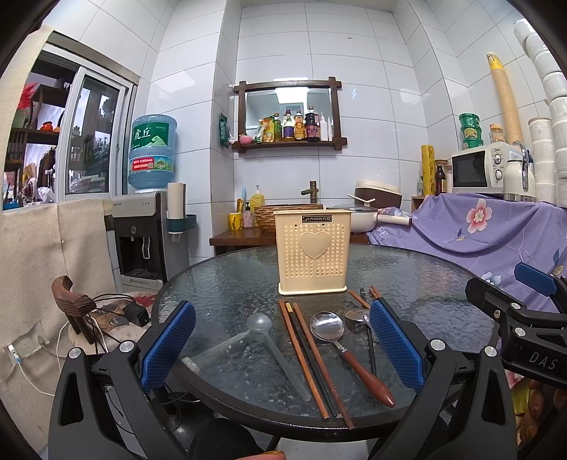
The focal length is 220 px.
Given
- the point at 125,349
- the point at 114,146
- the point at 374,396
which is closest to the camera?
the point at 125,349

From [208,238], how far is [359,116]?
130.7cm

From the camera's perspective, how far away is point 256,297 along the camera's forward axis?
399mm

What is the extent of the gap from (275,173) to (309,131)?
1.211 feet

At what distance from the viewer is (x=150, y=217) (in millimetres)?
844

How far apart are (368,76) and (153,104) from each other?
5.094 ft

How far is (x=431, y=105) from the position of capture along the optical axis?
111.5 cm

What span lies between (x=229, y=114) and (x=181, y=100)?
1.247ft

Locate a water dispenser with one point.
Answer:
(145, 226)

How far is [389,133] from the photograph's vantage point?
4.330ft

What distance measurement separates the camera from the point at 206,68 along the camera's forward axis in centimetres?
95.8

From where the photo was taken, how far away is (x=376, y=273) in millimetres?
495

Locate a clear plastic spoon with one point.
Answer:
[275,350]

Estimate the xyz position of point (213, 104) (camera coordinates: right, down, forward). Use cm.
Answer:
(-39.6, -76.2, 102.1)

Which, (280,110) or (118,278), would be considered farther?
(280,110)

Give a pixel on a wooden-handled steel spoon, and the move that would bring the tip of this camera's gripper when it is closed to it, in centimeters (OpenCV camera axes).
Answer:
(345, 354), offset (7.2, 9.9, 8.8)

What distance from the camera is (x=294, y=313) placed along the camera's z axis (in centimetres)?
33.0

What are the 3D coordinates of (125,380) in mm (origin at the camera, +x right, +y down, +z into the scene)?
(-55, 50, 48)

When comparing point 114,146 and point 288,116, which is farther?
point 288,116

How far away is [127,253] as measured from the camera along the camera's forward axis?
915mm

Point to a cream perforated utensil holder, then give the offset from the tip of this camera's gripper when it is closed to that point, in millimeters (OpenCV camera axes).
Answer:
(313, 252), offset (54, -9, 258)
